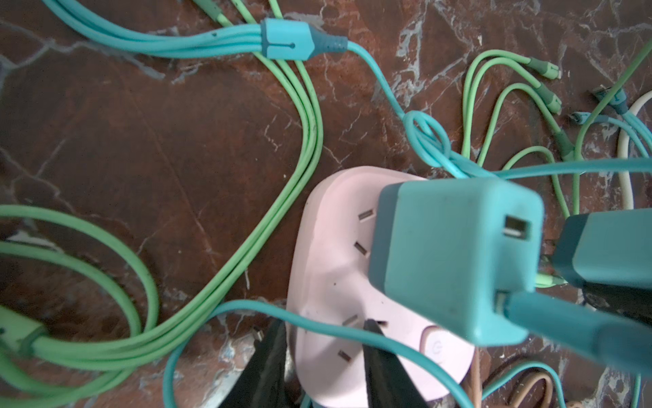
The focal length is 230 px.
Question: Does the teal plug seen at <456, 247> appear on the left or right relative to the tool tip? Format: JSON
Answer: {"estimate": "right"}

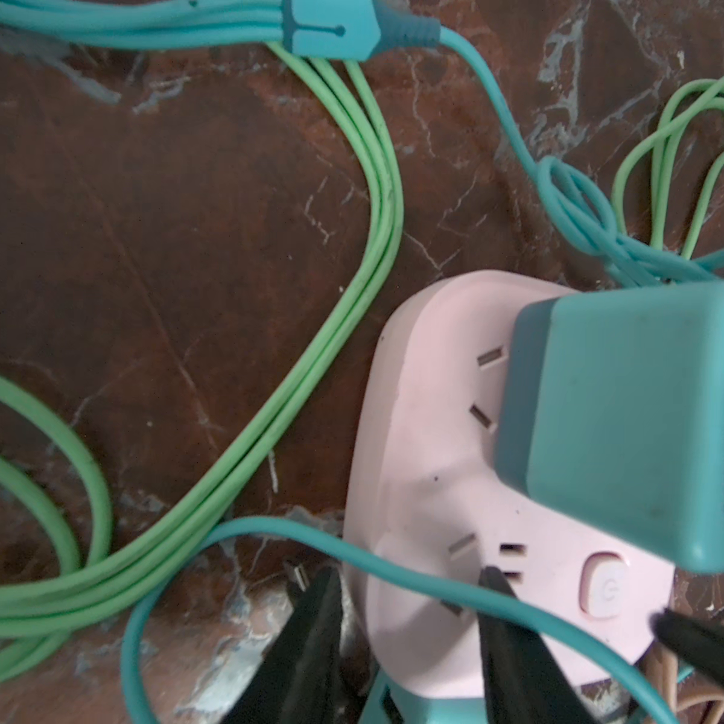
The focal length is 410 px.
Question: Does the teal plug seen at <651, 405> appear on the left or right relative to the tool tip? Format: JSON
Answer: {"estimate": "right"}

